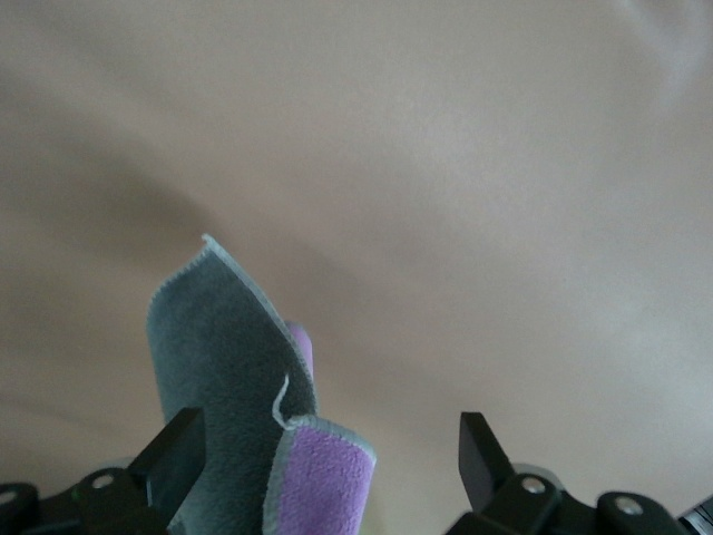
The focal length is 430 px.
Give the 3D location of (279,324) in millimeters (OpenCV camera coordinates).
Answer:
(-38, 25, 205)

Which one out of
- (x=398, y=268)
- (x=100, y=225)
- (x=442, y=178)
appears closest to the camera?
(x=100, y=225)

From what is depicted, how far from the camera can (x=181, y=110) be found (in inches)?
14.46

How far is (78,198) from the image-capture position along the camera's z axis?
38.4 cm

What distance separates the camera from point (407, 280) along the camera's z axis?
51.1cm

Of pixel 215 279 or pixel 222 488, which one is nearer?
pixel 222 488

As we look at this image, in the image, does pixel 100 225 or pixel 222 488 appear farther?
pixel 100 225

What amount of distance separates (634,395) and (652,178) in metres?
0.416

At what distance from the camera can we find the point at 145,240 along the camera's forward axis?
0.418m

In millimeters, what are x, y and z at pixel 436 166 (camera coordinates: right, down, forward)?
(79, -109, 446)

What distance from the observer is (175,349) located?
20.4 cm

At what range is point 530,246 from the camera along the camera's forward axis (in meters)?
0.525

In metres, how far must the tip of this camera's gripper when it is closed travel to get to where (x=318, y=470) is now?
0.015

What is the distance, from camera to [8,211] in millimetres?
377

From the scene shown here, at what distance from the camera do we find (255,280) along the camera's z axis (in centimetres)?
46.6

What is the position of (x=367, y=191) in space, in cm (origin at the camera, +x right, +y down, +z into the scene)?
(0.7, -8.3, 44.3)

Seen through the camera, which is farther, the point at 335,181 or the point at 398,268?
the point at 398,268

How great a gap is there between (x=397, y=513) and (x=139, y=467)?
0.763 m

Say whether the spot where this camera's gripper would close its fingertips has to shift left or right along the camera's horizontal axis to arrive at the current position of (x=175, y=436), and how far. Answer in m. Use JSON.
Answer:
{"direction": "left", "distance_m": 0.045}

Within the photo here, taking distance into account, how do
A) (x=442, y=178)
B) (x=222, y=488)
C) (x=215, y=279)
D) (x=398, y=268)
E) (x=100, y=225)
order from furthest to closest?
(x=398, y=268) → (x=442, y=178) → (x=100, y=225) → (x=215, y=279) → (x=222, y=488)

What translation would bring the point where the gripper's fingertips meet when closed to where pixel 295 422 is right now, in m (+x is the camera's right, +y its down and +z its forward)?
(-0.014, -0.005, 0.001)

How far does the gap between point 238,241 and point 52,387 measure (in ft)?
0.895

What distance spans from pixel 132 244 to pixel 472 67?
0.367 metres

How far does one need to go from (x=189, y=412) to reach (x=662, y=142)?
56.5 centimetres

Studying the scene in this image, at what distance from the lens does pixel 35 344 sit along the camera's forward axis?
44.6 cm

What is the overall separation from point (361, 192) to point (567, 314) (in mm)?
358

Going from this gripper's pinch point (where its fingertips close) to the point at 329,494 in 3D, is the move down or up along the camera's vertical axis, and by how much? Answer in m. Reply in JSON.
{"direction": "down", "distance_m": 0.023}
